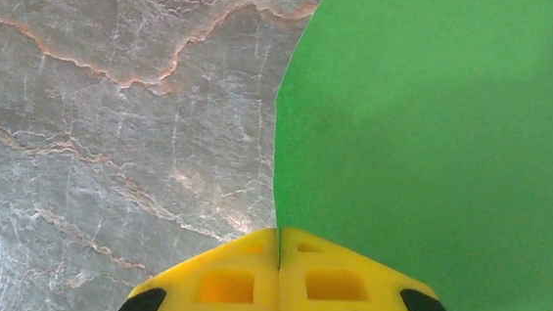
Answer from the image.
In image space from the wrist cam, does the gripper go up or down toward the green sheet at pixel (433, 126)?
Up

